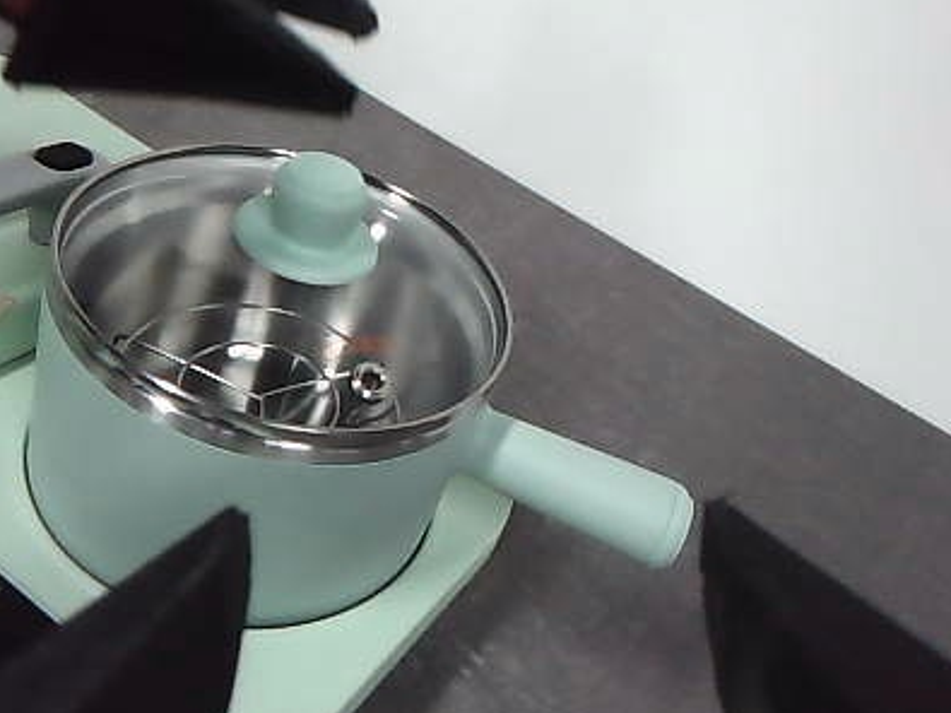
Lining my fingers up with the lid at pixel (266, 297) takes a sideways move of 8 cm to the left.
Measured from the camera, the lid at pixel (266, 297) is 43 cm away.
